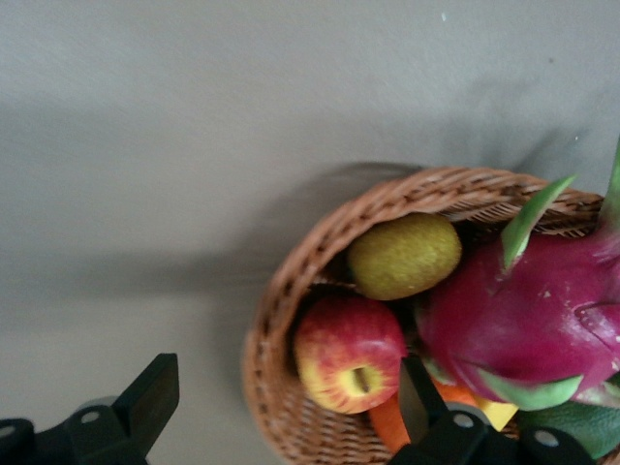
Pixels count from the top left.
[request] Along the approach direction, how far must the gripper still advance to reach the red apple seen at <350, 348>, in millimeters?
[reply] about 49 millimeters
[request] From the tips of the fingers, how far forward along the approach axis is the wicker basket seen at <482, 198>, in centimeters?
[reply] about 4.8 centimeters
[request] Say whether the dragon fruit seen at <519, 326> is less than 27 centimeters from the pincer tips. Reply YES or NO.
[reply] YES
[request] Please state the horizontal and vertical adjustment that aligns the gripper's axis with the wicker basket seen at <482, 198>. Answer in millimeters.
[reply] right by 103 millimeters / up by 79 millimeters
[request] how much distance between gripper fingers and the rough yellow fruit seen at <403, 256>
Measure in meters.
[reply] about 0.089 meters
